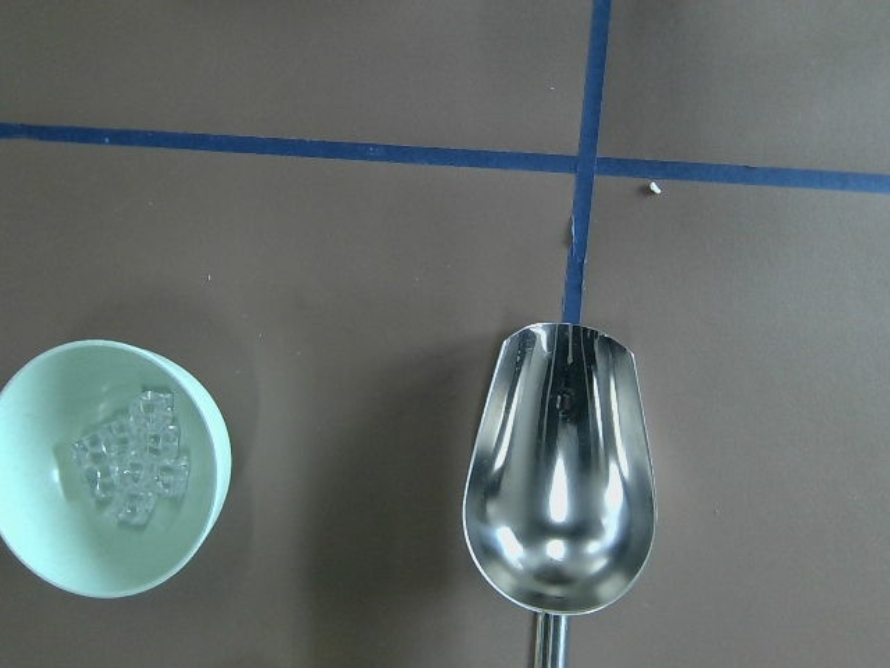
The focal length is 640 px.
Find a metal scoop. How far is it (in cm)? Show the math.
Position in the image: (561, 490)
Opposite edges: (465, 495), (654, 495)
Apparent size = 654 - 465 = 189 px
Actual size ≈ 9.7 cm
Distance = focal length · actual size / apparent size = 640 · 9.7 / 189 = 32.8 cm
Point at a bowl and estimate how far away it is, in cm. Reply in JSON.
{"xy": [75, 386], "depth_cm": 36.9}
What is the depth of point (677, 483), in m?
0.36
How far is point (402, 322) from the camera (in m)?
0.37
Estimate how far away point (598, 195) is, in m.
0.36
